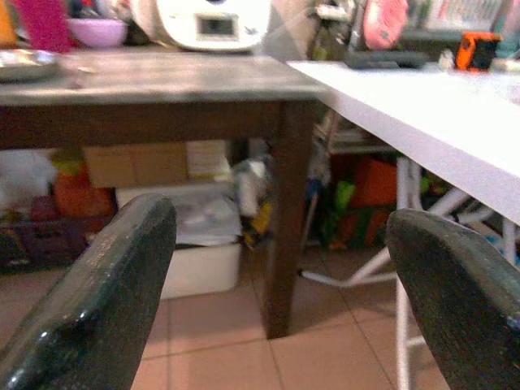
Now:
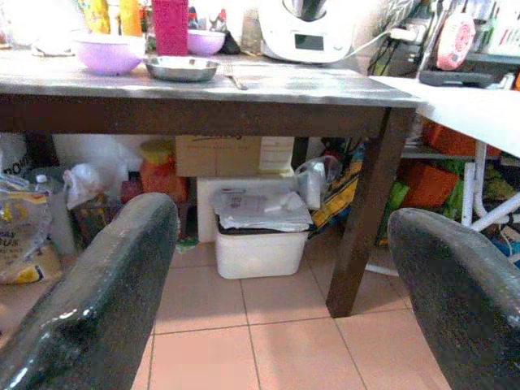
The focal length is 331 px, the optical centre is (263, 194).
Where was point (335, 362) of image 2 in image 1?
out of view
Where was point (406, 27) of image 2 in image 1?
[335, 2]
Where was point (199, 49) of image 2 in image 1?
[93, 42]
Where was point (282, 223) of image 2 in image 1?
[203, 237]
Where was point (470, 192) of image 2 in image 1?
[404, 191]
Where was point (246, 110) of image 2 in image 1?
[91, 114]
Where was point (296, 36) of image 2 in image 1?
[204, 20]
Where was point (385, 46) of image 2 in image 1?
[318, 26]
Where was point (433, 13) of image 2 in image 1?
out of view
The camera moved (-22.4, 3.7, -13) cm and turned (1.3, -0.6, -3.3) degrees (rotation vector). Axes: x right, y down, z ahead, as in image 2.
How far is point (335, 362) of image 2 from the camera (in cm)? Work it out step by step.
Match in image 1: out of view, so can't triangulate
Depth ≈ 93.1 cm
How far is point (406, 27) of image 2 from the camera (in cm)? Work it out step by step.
Match in image 1: (335, 2)
Lens distortion: small
With the camera's turn undone = (335, 2) rotated by (-1.3, 0.6, 3.3) degrees = (348, 16)
Parallax in x = 348 − 406 = -58 px
Pixels from centre = 348 − 263 = 85 px
Depth = (focal length × move right − pixels from centre × move ahead) / parallax = (331 × (-22.4) − 85 × (-13)) / (-58) = (-7414.4 − (-1105)) / (-58) = -6309.4 / (-58) = 108.8 cm
